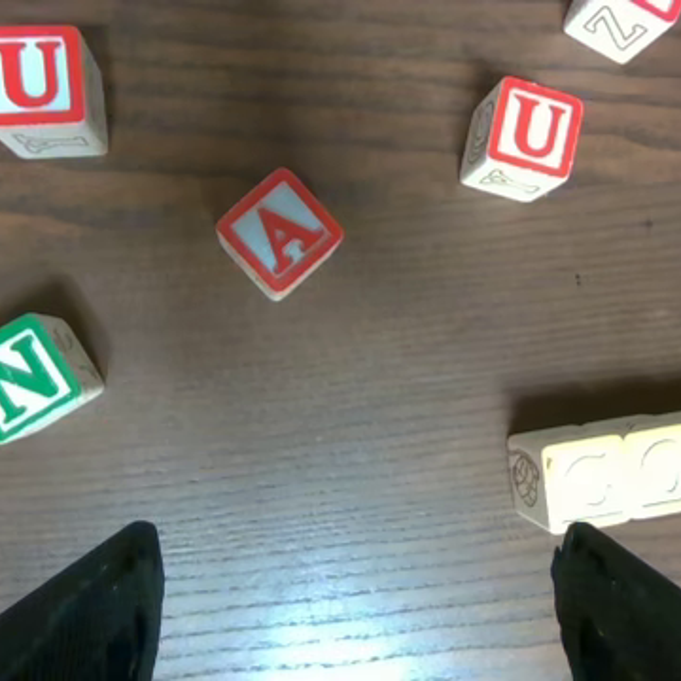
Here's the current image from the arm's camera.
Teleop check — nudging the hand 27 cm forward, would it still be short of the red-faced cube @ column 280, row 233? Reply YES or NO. NO
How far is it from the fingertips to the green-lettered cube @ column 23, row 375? 13.0 cm
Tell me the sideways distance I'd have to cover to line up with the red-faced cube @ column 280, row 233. left 2.2 cm
